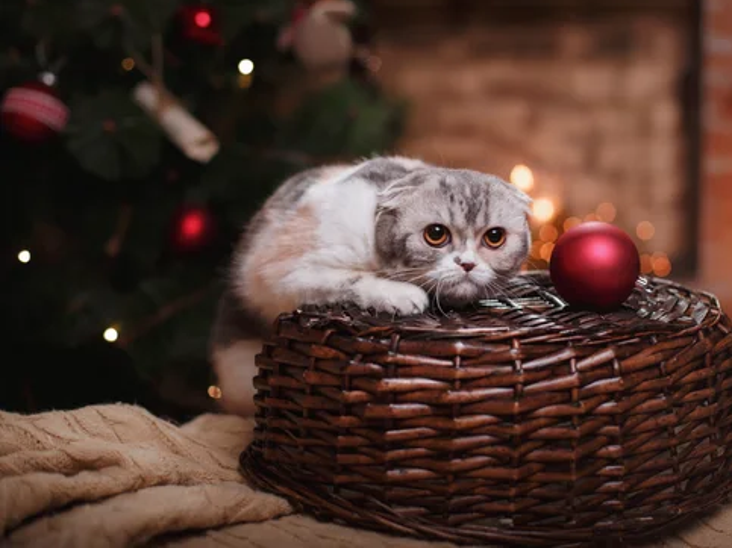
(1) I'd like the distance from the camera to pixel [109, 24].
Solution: The camera is 1.81 meters from pixel [109, 24].
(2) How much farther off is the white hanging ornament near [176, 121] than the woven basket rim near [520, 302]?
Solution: That's about 0.52 meters.
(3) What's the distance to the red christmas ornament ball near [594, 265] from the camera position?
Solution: Its depth is about 1.28 meters.
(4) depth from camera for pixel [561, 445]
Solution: Estimated at 1.19 meters.
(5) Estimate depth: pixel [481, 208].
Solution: 1.34 meters, roughly.
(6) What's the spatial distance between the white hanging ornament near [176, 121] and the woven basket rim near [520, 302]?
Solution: ~0.71 meters
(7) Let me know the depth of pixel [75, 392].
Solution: Maybe 1.71 meters.
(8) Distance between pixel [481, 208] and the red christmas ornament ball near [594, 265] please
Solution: approx 0.13 meters
